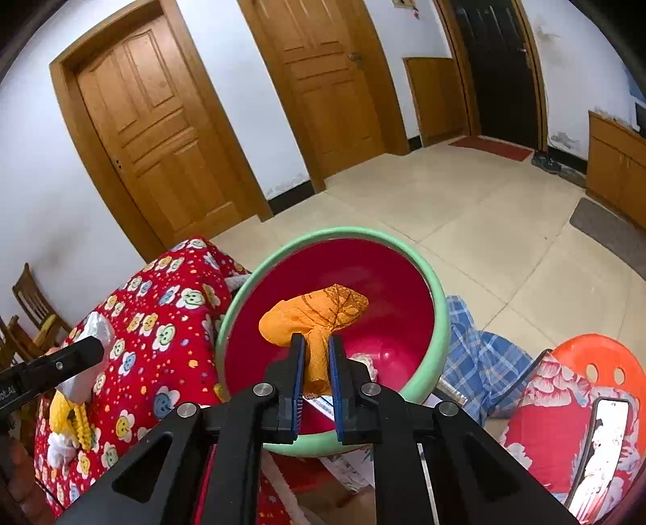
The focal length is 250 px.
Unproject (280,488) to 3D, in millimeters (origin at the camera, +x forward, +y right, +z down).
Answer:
(161, -33, 188)

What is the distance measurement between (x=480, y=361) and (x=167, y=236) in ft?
6.700

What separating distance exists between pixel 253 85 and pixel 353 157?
1.074 m

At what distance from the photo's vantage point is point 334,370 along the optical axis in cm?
9.2

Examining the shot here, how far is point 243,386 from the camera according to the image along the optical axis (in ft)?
0.818

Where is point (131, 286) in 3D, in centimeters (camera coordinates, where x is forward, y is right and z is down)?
(36.9, -34.4, 1.8)

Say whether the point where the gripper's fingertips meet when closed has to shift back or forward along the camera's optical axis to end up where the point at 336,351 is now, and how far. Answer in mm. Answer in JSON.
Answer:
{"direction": "back", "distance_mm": 27}

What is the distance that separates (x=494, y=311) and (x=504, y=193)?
90.4 cm

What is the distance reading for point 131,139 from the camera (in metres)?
1.190

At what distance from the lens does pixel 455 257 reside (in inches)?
36.69

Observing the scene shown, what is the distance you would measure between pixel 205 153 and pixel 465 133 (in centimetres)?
252.4

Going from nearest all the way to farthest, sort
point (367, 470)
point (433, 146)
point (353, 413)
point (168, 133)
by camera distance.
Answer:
point (353, 413), point (367, 470), point (168, 133), point (433, 146)

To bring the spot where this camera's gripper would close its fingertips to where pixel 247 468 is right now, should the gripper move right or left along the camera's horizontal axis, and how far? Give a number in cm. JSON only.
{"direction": "left", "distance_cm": 1.8}

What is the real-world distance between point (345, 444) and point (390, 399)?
0.068 ft

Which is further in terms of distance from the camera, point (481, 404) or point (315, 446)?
point (481, 404)

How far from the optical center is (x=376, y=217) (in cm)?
133.5

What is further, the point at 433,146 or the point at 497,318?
the point at 433,146

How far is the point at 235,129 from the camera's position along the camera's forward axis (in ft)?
4.308

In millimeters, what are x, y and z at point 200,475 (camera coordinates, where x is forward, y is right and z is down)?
(49, -34, 58)

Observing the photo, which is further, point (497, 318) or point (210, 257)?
point (497, 318)

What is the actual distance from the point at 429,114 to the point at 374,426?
2529mm

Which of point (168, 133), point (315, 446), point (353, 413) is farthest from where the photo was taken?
point (168, 133)

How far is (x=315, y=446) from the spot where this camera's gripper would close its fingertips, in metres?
0.076

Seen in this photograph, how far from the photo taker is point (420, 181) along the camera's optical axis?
149.1cm

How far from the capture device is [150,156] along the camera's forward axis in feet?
4.351

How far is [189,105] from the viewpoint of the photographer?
4.089 feet

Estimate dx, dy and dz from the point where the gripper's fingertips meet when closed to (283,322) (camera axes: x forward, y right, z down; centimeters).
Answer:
(0.4, -1.9, -1.2)
